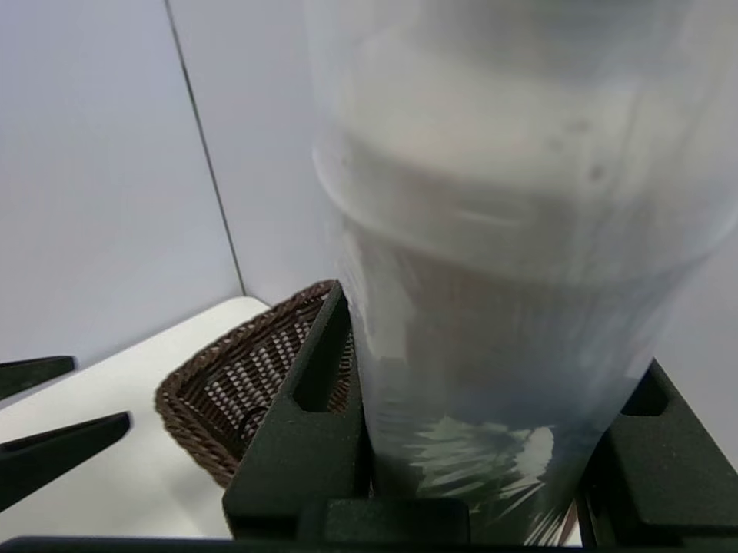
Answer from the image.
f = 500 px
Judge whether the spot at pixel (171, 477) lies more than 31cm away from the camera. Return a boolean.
true
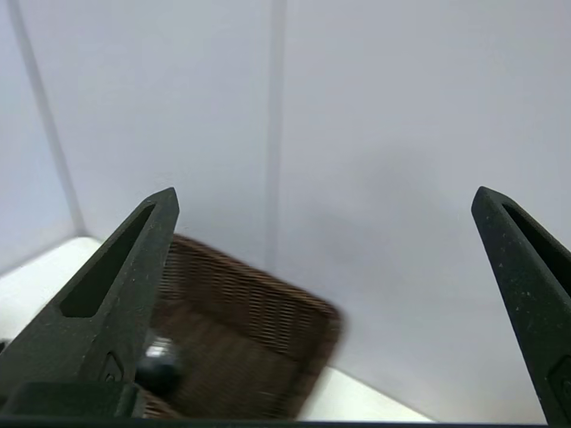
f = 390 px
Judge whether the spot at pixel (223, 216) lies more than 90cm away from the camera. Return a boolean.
false
